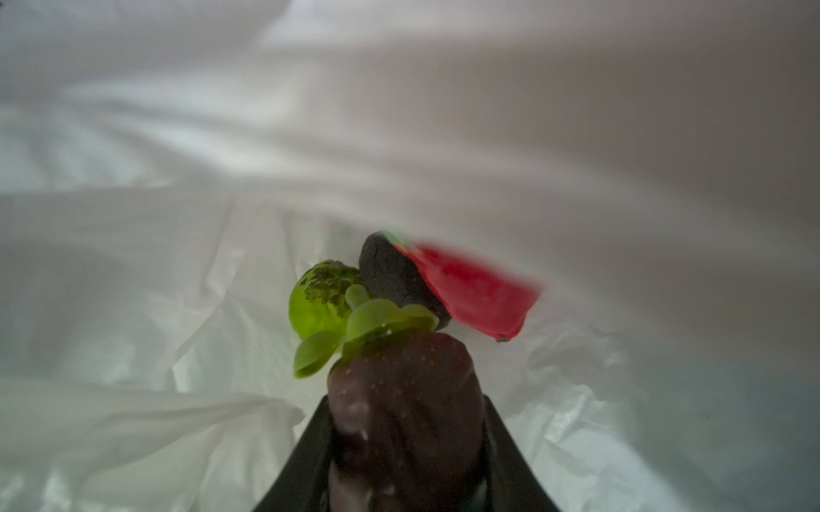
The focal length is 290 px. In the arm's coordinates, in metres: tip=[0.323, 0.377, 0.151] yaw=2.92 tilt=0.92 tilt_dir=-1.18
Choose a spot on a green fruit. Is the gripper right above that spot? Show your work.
Green fruit: at (318, 300)
Spot straight below the gripper: (404, 412)
Gap right in the image ≈ -0.137 m
Gap up in the image ≈ 0.045 m
Image right, in the arm's axes = (cos(yaw), sin(yaw)) = (cos(2.92), sin(2.92)) = (-0.976, 0.220)
Image up, in the arm's axes = (-sin(yaw), cos(yaw)) = (-0.220, -0.976)
Move = gap right * image right + gap up * image up = -0.137 * (-0.976, 0.220) + 0.045 * (-0.220, -0.976) = (0.124, -0.074) m
Goal = tip + move = (0.323, 0.377) + (0.124, -0.074) = (0.447, 0.303) m
Distance to move = sqrt(0.124^2 + (-0.074)^2) = 0.144 m
Lined up (within 0.02 m)? 0.144 >= 0.02, so no
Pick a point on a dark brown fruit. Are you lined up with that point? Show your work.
Dark brown fruit: at (404, 400)
Spot straight below the gripper: (404, 412)
Gap right in the image ≈ 0.013 m
Gap up in the image ≈ 0.008 m
Image right, in the arm's axes = (cos(yaw), sin(yaw)) = (cos(2.92), sin(2.92)) = (-0.976, 0.220)
Image up, in the arm's axes = (-sin(yaw), cos(yaw)) = (-0.220, -0.976)
Move = gap right * image right + gap up * image up = 0.013 * (-0.976, 0.220) + 0.008 * (-0.220, -0.976) = (-0.014, -0.005) m
Goal = tip + move = (0.323, 0.377) + (-0.014, -0.005) = (0.309, 0.372) m
Distance to move = sqrt((-0.014)^2 + (-0.005)^2) = 0.015 m
Lined up (within 0.02 m)? 0.015 < 0.02, so yes
